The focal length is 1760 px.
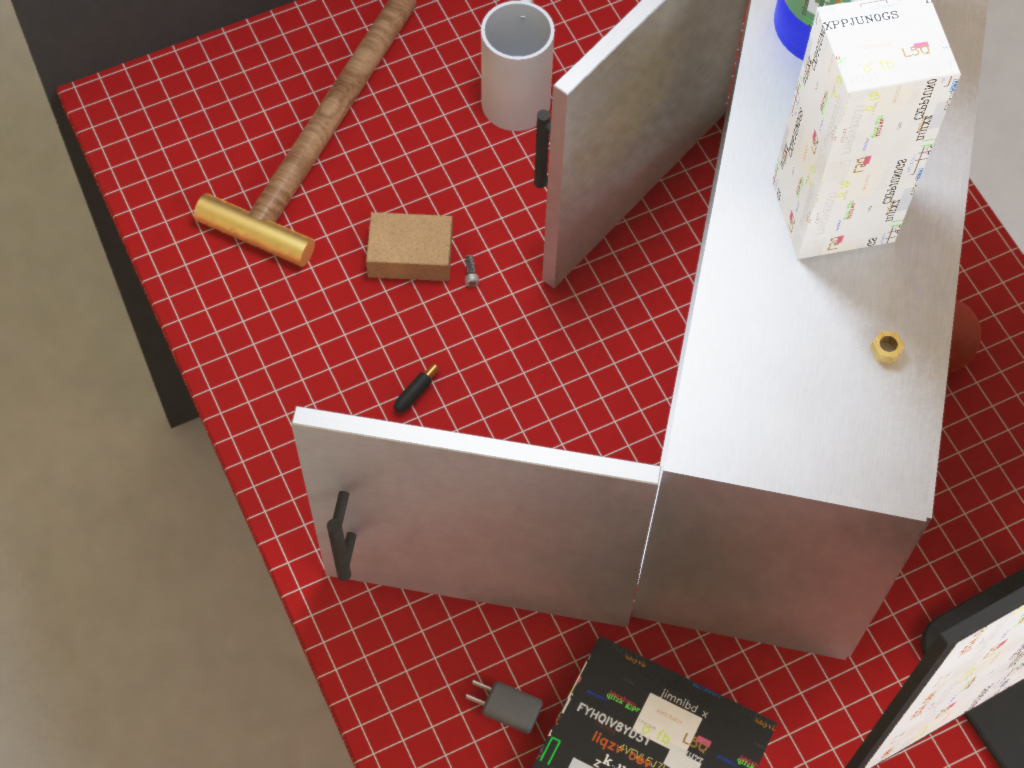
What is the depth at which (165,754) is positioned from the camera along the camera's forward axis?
214.6 cm

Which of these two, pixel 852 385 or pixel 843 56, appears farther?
pixel 852 385

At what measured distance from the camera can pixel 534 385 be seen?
1541 mm

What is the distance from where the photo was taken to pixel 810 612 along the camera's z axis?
135.6 cm

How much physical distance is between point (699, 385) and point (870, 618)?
10.56 inches

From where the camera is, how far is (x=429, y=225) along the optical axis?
158.0 centimetres

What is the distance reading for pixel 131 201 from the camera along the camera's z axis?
5.320 ft

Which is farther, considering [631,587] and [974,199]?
[974,199]

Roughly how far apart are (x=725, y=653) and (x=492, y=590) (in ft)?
0.65

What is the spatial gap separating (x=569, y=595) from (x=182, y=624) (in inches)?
37.54

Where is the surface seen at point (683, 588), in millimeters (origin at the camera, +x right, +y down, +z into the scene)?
(133, 159, 1367)

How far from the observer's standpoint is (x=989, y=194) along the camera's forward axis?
2527 mm

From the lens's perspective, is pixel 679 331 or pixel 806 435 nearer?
pixel 806 435

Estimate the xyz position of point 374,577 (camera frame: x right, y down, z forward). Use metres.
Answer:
(-0.112, 0.158, 1.439)

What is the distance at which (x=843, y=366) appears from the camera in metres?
1.22

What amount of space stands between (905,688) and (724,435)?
211mm

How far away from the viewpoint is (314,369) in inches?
60.84
